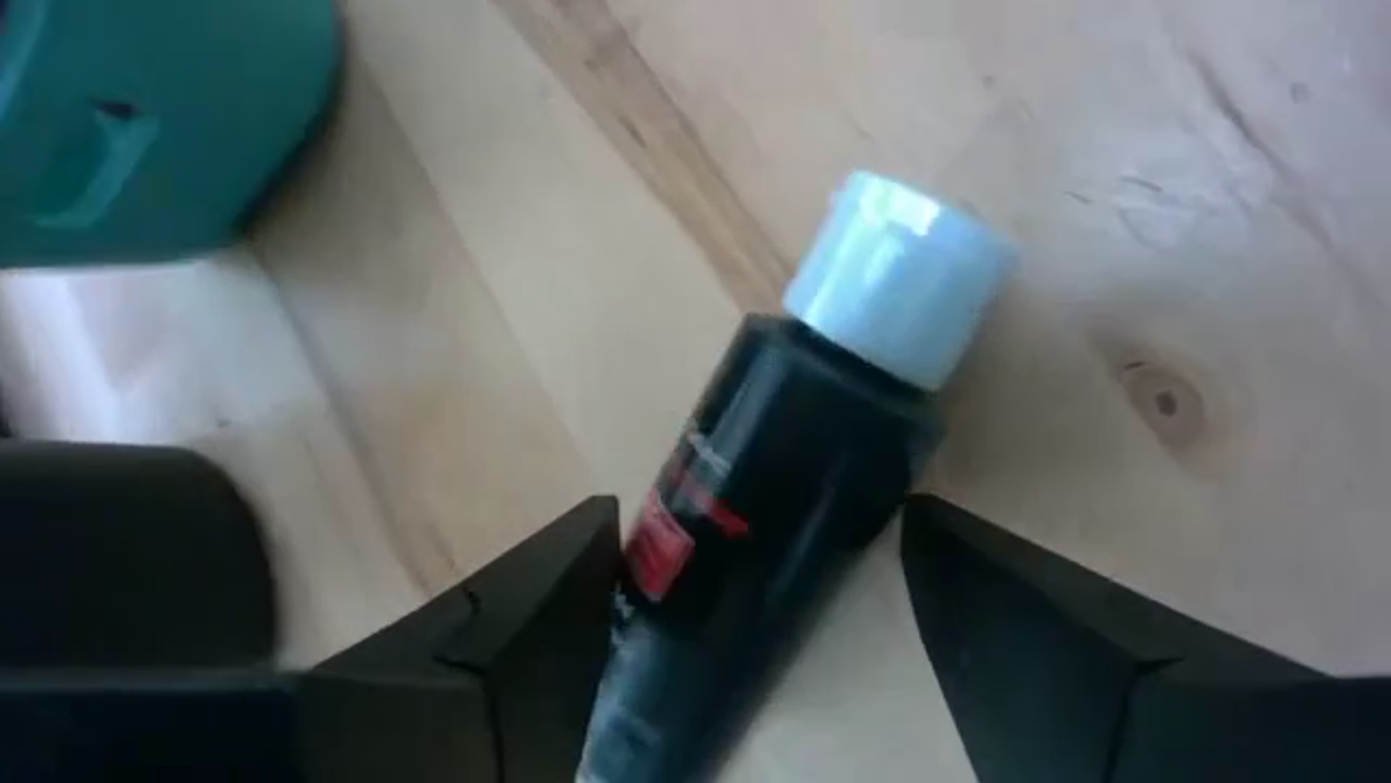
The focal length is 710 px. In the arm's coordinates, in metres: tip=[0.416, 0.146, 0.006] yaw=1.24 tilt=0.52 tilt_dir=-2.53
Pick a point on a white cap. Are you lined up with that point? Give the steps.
White cap: at (905, 264)
Going straight down, the gripper lands at: (766, 521)
Error right in the image ~ 0.022 m
Error up in the image ~ 0.036 m
Image right, in the arm's axes = (cos(yaw), sin(yaw)) = (cos(1.24), sin(1.24)) = (0.325, 0.946)
Image up, in the arm's axes = (-sin(yaw), cos(yaw)) = (-0.946, 0.325)
Move = error right * image right + error up * image up = 0.022 * (0.325, 0.946) + 0.036 * (-0.946, 0.325) = (-0.027, 0.033) m
Target = tip + move = (0.416, 0.146) + (-0.027, 0.033) = (0.389, 0.179) m
Length of the move = sqrt((-0.027)**2 + 0.033**2) = 0.043 m
Lined up (within 0.02 m)? 0.043 >= 0.02, so no
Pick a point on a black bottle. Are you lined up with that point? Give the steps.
Black bottle: at (813, 431)
Going straight down, the gripper lands at: (766, 521)
Error right in the image ~ 0.013 m
Error up in the image ~ 0.016 m
Image right, in the arm's axes = (cos(yaw), sin(yaw)) = (cos(1.24), sin(1.24)) = (0.325, 0.946)
Image up, in the arm's axes = (-sin(yaw), cos(yaw)) = (-0.946, 0.325)
Move = error right * image right + error up * image up = 0.013 * (0.325, 0.946) + 0.016 * (-0.946, 0.325) = (-0.011, 0.017) m
Target = tip + move = (0.416, 0.146) + (-0.011, 0.017) = (0.405, 0.163) m
Length of the move = sqrt((-0.011)**2 + 0.017**2) = 0.02025 m
Lined up (within 0.02 m)? 0.02025 >= 0.02, so no
